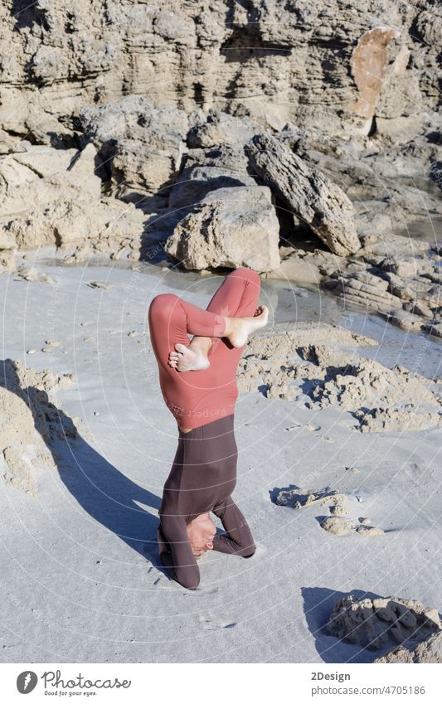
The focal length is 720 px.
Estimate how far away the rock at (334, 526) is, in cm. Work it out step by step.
Endpoints: (320, 525), (353, 526)
True size ≈ 18.2 cm
Apparent size = √((353 − 320)² + (526 − 525)²) = 33 px
Distance = focal length × true size / apparent size = 720 × 18.2 / 33 = 397.1 cm
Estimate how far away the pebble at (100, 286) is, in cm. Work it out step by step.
Endpoints: (87, 284), (110, 287)
True size ≈ 26.3 cm
Apparent size = √((110 − 87)² + (287 − 284)²) = 23 px
Distance = focal length × true size / apparent size = 720 × 26.3 / 23 = 823.3 cm
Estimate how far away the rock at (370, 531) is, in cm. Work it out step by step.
Endpoints: (356, 529), (384, 533)
True size ≈ 15.9 cm
Apparent size = √((384 − 356)² + (533 − 529)²) = 28 px
Distance = focal length × true size / apparent size = 720 × 15.9 / 28 = 408.9 cm
